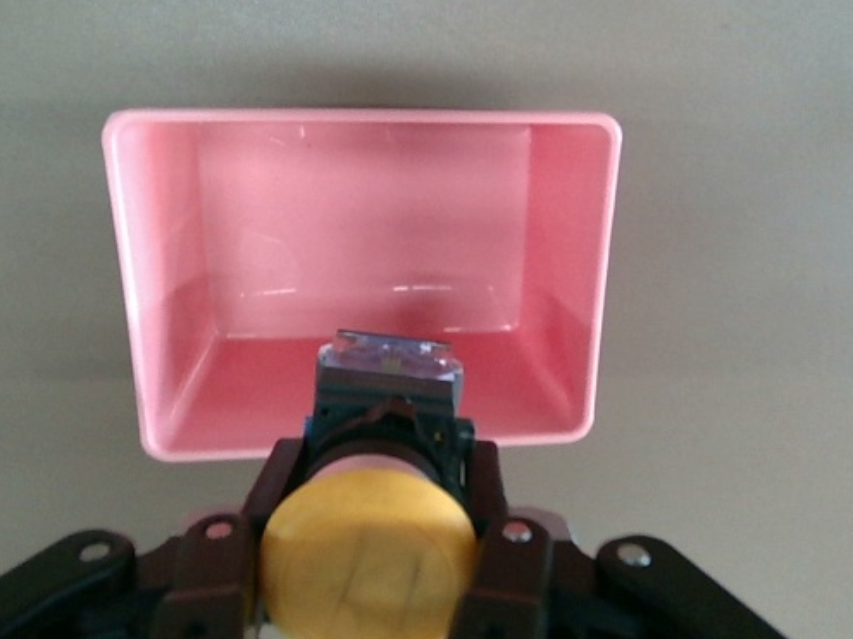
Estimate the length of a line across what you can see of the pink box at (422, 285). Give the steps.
Physical span ≈ 14.3 cm
Opposite edges: (123, 285), (603, 285)
Span in pixels = 603 − 123 = 480 px
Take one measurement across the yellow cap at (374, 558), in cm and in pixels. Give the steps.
Physical span ≈ 3.7 cm
Opposite edges: (261, 558), (473, 558)
Span in pixels = 473 − 261 = 212 px
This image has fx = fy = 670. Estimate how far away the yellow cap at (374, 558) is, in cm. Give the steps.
Depth = focal length × physical span / span in pixels = 670 × 3.7 / 212 = 11.7 cm
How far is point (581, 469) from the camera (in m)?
0.314
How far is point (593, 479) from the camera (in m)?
0.316
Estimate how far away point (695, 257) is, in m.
0.289
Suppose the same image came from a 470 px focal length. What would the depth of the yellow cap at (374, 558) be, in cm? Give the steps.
Depth = focal length × physical span / span in pixels = 470 × 3.7 / 212 = 8.2 cm
